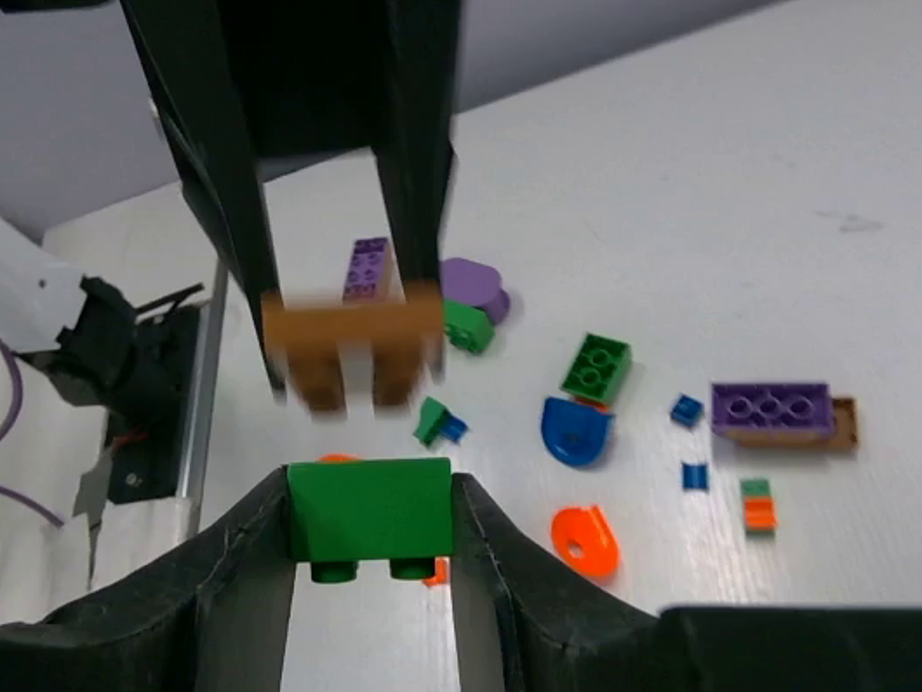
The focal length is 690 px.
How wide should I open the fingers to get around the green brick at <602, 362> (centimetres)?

around 3.5 cm

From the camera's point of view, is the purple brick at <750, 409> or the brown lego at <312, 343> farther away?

the purple brick

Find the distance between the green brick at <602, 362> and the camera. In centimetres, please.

around 47.8 cm

